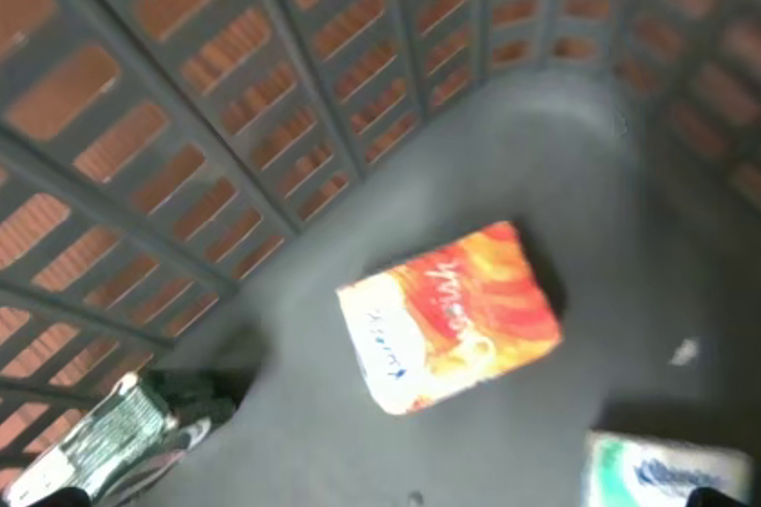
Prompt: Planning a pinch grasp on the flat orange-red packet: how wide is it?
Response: Around 5.3 centimeters, I'd say.

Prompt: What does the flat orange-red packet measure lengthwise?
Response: Looks like 7.5 centimeters.

